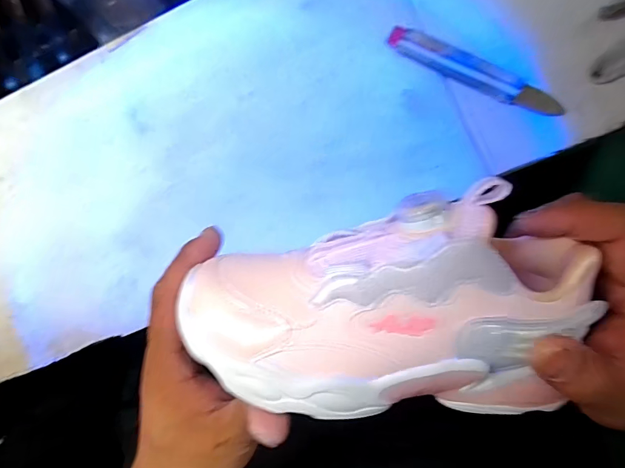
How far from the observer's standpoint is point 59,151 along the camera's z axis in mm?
439

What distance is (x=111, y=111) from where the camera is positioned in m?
0.43

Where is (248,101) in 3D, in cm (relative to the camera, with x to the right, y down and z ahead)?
(-6.4, -13.4, 40.2)

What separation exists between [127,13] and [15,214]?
9.91 inches

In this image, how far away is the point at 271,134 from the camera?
15.51 inches

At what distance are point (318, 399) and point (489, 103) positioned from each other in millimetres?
306

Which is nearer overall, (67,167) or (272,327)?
(272,327)

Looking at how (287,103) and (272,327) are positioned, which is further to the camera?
(287,103)

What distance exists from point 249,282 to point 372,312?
6.2 cm

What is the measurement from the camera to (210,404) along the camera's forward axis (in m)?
0.22

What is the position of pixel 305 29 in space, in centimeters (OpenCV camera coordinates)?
(-0.6, -20.2, 39.1)

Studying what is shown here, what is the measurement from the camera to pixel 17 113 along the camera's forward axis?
1.494ft

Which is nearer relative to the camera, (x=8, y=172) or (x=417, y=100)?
(x=417, y=100)

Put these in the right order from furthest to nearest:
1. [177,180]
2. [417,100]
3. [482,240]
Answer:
[177,180] > [417,100] > [482,240]

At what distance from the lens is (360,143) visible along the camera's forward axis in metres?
0.37

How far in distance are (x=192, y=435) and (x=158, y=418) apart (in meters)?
0.02

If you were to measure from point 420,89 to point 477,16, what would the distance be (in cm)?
8.3

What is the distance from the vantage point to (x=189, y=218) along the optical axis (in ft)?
1.34

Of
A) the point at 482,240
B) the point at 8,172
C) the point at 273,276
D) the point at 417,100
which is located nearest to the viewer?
the point at 482,240

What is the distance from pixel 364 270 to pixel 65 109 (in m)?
0.41

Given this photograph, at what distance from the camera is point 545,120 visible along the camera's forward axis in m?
0.34

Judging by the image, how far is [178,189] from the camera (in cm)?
41.4

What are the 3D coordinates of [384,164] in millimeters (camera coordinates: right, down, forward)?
(68, -64, 365)
